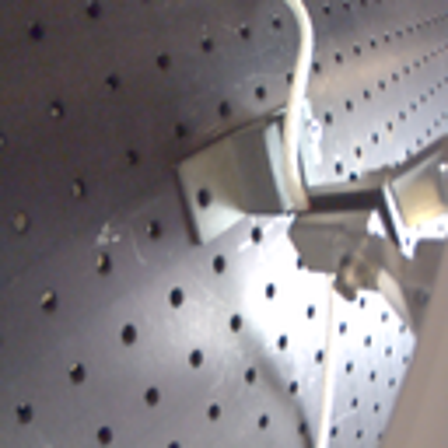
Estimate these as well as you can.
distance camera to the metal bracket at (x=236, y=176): 174 mm.
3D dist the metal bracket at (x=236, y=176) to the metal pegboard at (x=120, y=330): 75 mm.
